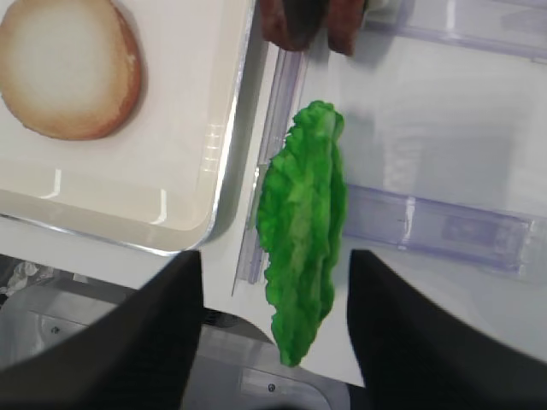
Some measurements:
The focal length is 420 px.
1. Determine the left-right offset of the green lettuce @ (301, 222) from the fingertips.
Looks like 0.5 inches right.
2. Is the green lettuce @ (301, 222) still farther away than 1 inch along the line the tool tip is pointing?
yes
